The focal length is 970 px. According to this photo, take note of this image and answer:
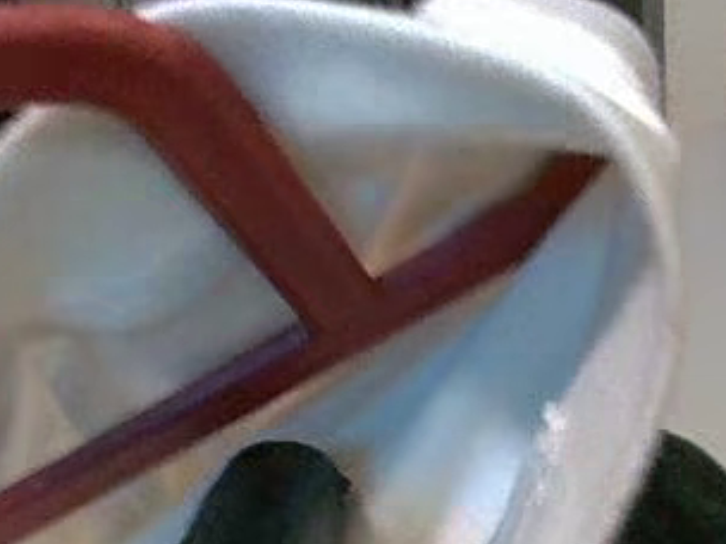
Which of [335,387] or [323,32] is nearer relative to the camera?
[323,32]

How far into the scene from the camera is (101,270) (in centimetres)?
9.1

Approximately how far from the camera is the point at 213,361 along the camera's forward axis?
0.102 meters

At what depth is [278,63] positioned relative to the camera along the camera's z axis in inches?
2.97

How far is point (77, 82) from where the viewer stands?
0.068 metres

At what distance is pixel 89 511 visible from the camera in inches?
4.29

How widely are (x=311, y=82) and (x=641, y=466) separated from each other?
0.038m

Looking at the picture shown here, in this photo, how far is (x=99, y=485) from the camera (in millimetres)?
107

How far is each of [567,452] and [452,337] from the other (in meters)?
0.019

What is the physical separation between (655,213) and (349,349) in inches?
1.43

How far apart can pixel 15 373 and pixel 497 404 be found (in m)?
0.049

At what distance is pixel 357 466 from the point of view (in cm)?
10.3

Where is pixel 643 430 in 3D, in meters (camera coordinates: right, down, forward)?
(0.021, 0.012, 0.070)

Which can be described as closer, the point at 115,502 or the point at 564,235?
the point at 564,235

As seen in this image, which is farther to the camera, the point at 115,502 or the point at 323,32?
the point at 115,502

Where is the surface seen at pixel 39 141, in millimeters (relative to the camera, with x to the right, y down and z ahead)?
(-26, -10, 79)

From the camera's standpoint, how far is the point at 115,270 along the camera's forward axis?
0.091m

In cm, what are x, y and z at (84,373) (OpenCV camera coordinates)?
(-2.9, 1.1, 10.0)

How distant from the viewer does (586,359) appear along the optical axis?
0.265ft

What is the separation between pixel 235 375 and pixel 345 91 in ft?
0.115

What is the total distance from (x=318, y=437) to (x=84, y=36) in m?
0.052
